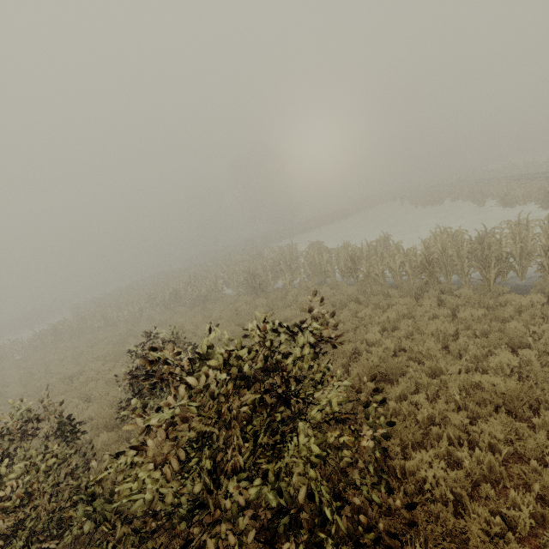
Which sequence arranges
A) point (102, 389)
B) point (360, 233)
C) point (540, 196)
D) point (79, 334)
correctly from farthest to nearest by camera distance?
point (360, 233), point (79, 334), point (540, 196), point (102, 389)

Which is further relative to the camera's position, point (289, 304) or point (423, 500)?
point (289, 304)

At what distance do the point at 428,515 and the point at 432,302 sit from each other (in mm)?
6830

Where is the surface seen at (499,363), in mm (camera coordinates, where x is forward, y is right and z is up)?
(6004, 4925, -1942)

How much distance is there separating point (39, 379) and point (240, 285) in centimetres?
1243

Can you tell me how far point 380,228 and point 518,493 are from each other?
27.4m

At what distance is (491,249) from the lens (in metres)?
9.92

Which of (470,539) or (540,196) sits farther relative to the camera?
(540,196)

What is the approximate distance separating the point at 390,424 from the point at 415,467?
1.36m

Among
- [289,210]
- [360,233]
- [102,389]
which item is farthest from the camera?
[289,210]

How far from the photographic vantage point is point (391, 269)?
480 inches

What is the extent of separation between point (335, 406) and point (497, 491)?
3.12 metres

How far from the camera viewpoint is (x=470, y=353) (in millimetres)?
6621

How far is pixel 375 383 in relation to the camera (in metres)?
7.09

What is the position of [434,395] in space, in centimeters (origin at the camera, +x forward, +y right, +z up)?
(603, 352, -265)

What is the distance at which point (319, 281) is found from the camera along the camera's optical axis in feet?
51.5

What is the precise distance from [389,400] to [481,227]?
17.2m

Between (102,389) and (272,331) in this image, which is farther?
(102,389)

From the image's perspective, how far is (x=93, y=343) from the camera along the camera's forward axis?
18.1m

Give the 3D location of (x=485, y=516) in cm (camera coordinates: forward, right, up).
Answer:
(363, 279, -320)

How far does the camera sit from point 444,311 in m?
8.64

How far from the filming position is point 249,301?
16.8 m
